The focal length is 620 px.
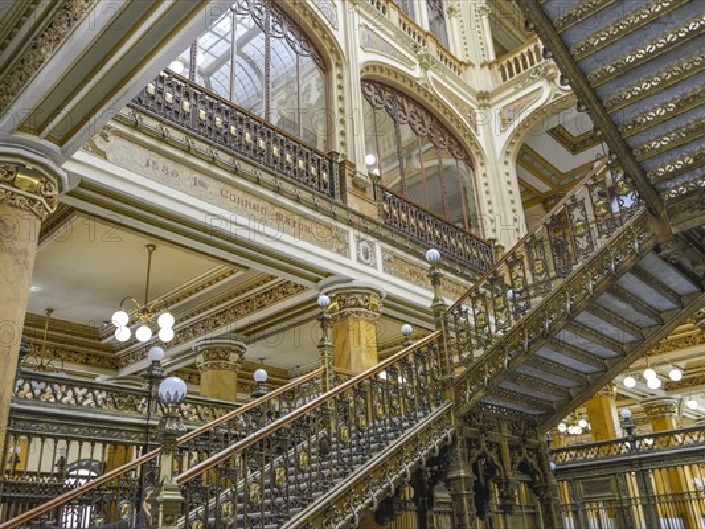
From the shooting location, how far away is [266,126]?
8049mm

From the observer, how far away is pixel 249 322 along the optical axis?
1029cm

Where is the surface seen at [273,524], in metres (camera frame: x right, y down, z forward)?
(-0.55, 1.79, 4.24)

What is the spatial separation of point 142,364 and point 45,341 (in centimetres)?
175

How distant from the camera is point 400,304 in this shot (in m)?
9.42

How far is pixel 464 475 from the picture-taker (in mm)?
5174

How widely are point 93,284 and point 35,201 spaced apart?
5.24 m

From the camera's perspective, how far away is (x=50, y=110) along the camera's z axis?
4.94 meters

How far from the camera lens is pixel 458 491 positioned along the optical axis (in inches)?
202

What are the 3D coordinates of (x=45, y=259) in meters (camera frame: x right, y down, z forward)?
(-4.59, -0.07, 9.10)

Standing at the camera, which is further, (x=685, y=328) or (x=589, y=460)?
(x=685, y=328)

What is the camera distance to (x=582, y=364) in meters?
5.71

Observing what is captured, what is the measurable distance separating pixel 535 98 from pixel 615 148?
9475mm

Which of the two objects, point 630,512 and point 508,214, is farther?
point 508,214

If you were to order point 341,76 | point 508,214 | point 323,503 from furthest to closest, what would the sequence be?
point 508,214, point 341,76, point 323,503

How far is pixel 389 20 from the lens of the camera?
11.6 meters

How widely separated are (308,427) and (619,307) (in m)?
2.73

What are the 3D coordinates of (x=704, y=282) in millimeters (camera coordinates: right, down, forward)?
(2897, 147, 5177)

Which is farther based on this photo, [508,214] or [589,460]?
[508,214]

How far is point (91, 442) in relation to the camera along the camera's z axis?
6581 millimetres

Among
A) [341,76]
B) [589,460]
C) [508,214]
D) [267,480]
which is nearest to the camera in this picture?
[267,480]

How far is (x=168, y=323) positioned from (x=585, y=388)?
4869mm

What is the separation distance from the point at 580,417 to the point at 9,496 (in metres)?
14.8
